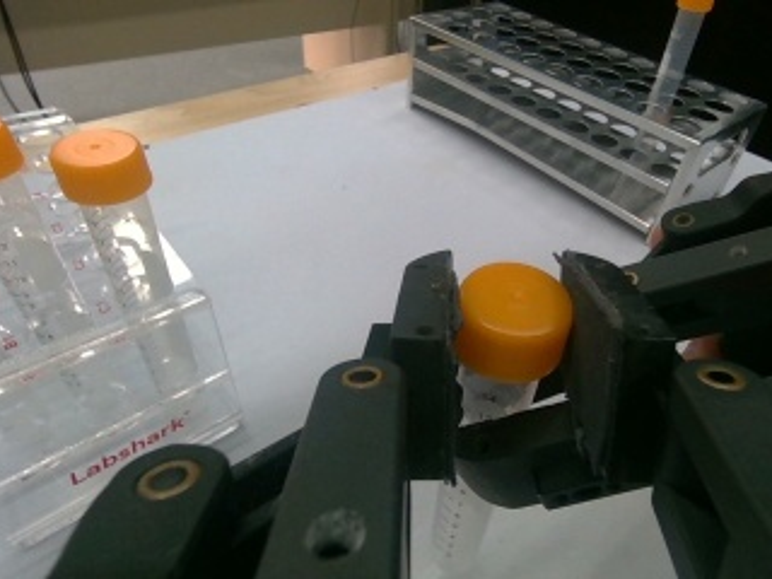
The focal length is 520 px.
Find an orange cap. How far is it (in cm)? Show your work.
Location: (515, 302)
Edge pixels: (509, 382), (520, 264)
Size in the image = √((520 − 509)² + (382 − 264)²) = 119 px
Real size ≈ 2.4 cm
Depth = focal length × real size / size in the image = 520 × 2.4 / 119 = 10.5 cm
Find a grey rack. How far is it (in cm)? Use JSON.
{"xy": [572, 121], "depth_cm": 36.0}
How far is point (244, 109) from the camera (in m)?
0.457
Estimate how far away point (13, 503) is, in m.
0.159
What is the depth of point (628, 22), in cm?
104.1
